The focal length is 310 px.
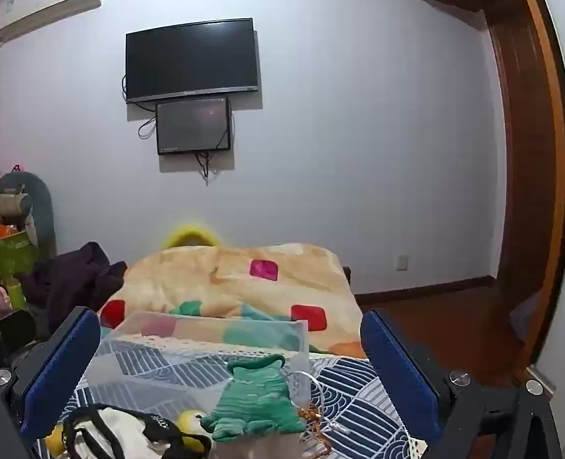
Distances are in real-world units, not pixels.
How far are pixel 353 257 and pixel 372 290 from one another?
0.274m

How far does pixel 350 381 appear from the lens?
0.368 meters

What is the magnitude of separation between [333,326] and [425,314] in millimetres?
1342

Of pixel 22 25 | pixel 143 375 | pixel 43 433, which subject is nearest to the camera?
pixel 43 433

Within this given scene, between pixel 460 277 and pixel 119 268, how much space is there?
7.024ft

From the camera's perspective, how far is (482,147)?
180.5 cm

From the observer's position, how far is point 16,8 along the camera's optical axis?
1.096 m

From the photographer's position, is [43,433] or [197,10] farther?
[197,10]

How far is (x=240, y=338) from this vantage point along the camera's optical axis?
479mm

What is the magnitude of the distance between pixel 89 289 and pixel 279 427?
2.584 ft

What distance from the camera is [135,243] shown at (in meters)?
1.675

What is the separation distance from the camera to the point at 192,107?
148.7 cm

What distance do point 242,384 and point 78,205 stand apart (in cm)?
180.9

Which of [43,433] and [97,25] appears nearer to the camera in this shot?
[43,433]

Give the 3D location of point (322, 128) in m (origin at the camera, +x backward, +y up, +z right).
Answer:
(-1.663, 0.556, 0.233)

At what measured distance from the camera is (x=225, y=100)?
1.501 metres

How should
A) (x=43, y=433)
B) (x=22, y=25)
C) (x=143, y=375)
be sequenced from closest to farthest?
(x=43, y=433), (x=143, y=375), (x=22, y=25)

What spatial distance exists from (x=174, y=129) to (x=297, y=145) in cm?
66.9

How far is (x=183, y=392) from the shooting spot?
34.2 cm

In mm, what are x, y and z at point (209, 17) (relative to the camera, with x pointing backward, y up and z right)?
(-1455, 1216, -363)

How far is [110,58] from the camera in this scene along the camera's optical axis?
4.683ft

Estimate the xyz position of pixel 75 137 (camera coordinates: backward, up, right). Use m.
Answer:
(-1.496, 0.555, -1.207)

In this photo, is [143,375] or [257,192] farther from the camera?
[257,192]
